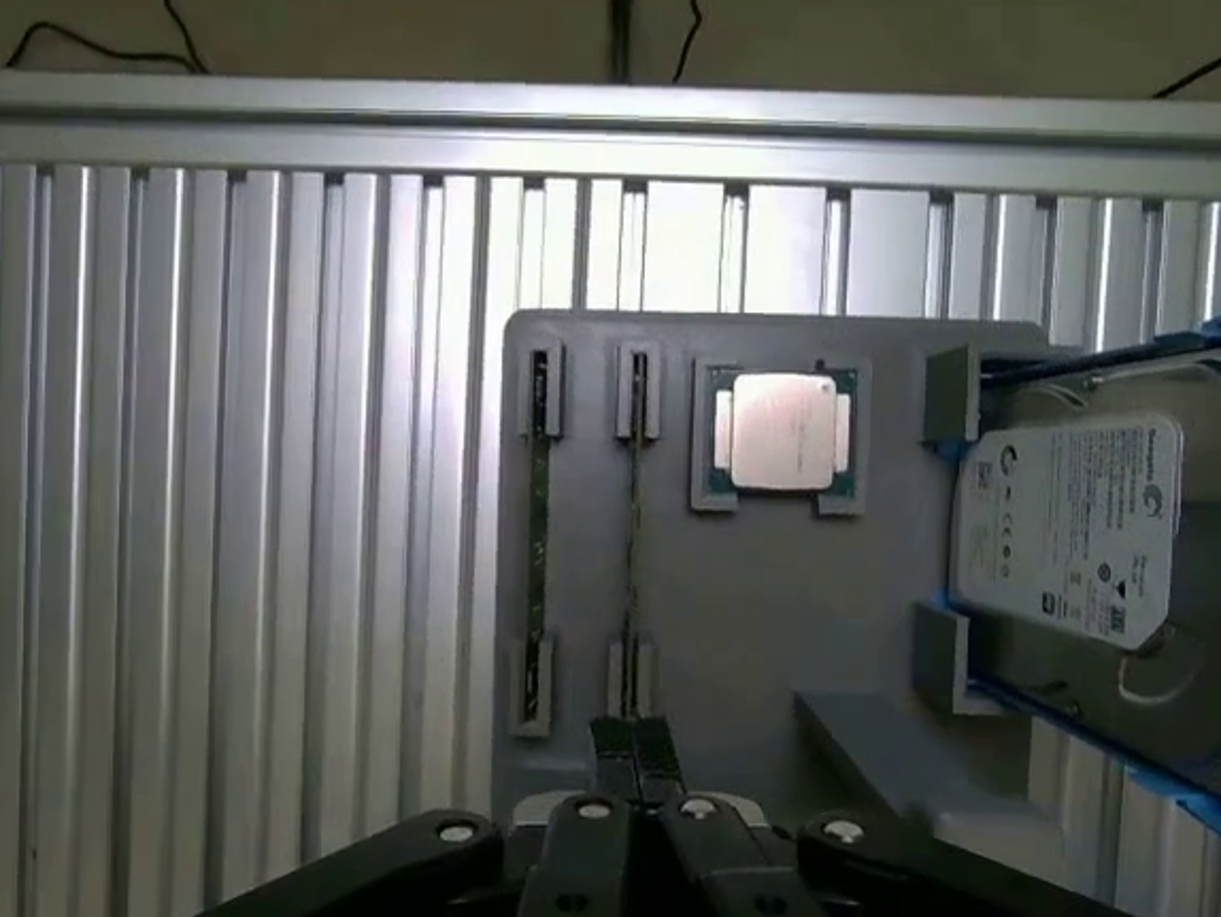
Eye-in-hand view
**Would it be wrong to say the hard drive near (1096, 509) is in the left half of the picture?**
yes

**If a plate must go to the right of both the hard drive and the square silver processor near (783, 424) in the image, which one must it go beside, the square silver processor or the hard drive?**
the hard drive

